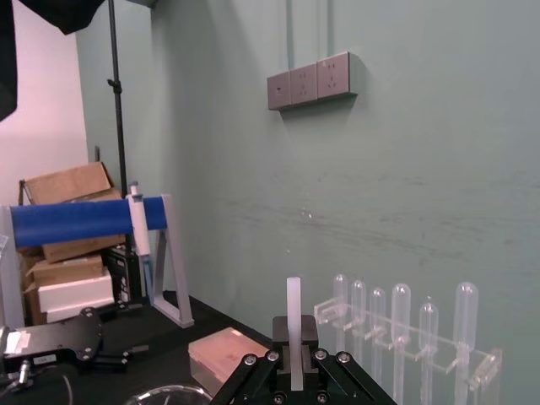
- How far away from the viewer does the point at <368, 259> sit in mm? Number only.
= 771
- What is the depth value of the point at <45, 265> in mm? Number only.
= 1618
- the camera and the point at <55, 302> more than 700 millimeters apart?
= Yes.
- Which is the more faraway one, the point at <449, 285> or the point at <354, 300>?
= point at <449, 285>
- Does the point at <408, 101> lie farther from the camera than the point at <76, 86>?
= No.
